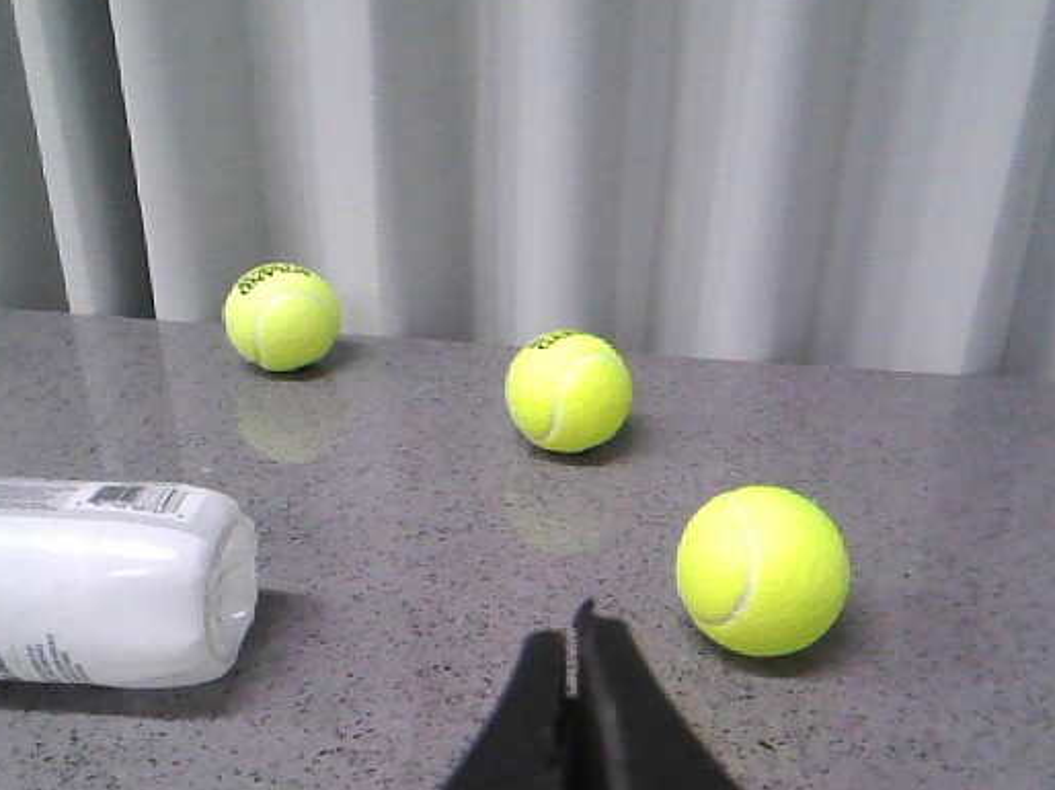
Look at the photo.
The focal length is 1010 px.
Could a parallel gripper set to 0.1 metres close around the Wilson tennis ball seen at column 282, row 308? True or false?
True.
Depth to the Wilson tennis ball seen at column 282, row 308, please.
About 60.2 centimetres.
